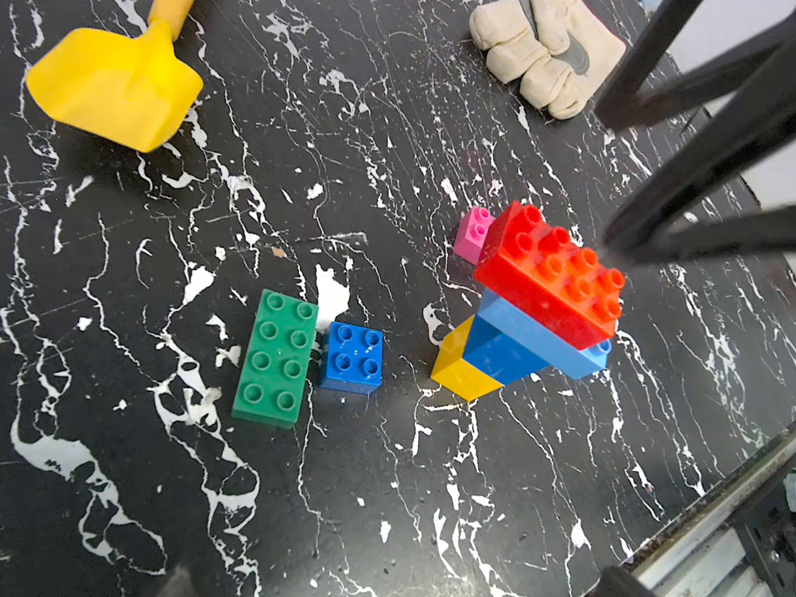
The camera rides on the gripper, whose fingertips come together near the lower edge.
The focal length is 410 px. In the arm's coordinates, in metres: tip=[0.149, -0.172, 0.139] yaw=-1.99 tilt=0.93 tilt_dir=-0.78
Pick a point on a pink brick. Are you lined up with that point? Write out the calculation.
Pink brick: at (474, 227)
Where the gripper would land if lowered straight down: (287, 561)
Gap right in the image: about 0.108 m
Gap up in the image: about 0.202 m
Image right, in the arm's axes = (cos(yaw), sin(yaw)) = (cos(-1.99), sin(-1.99)) = (-0.407, -0.913)
Image up, in the arm's axes = (-sin(yaw), cos(yaw)) = (0.913, -0.407)
Move = gap right * image right + gap up * image up = 0.108 * (-0.407, -0.913) + 0.202 * (0.913, -0.407) = (0.140, -0.181) m
Goal = tip + move = (0.149, -0.172) + (0.140, -0.181) = (0.289, -0.353) m
Distance to move = sqrt(0.140^2 + (-0.181)^2) = 0.229 m
Lined up (within 0.02 m)? 0.229 >= 0.02, so no
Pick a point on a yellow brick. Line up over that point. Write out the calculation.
Yellow brick: at (454, 373)
Where the gripper would land if lowered straight down: (287, 561)
Gap right in the image: about 0.087 m
Gap up in the image: about 0.097 m
Image right, in the arm's axes = (cos(yaw), sin(yaw)) = (cos(-1.99), sin(-1.99)) = (-0.407, -0.913)
Image up, in the arm's axes = (-sin(yaw), cos(yaw)) = (0.913, -0.407)
Move = gap right * image right + gap up * image up = 0.087 * (-0.407, -0.913) + 0.097 * (0.913, -0.407) = (0.053, -0.119) m
Goal = tip + move = (0.149, -0.172) + (0.053, -0.119) = (0.202, -0.291) m
Distance to move = sqrt(0.053^2 + (-0.119)^2) = 0.130 m
Already lined up (within 0.02 m)? 0.130 >= 0.02, so no
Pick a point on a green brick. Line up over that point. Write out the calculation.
Green brick: at (268, 399)
Where the gripper would land if lowered straight down: (287, 561)
Gap right in the image: about -0.019 m
Gap up in the image: about 0.069 m
Image right, in the arm's axes = (cos(yaw), sin(yaw)) = (cos(-1.99), sin(-1.99)) = (-0.407, -0.913)
Image up, in the arm's axes = (-sin(yaw), cos(yaw)) = (0.913, -0.407)
Move = gap right * image right + gap up * image up = -0.019 * (-0.407, -0.913) + 0.069 * (0.913, -0.407) = (0.071, -0.011) m
Goal = tip + move = (0.149, -0.172) + (0.071, -0.011) = (0.220, -0.183) m
Distance to move = sqrt(0.071^2 + (-0.011)^2) = 0.072 m
Already lined up (within 0.02 m)? 0.072 >= 0.02, so no
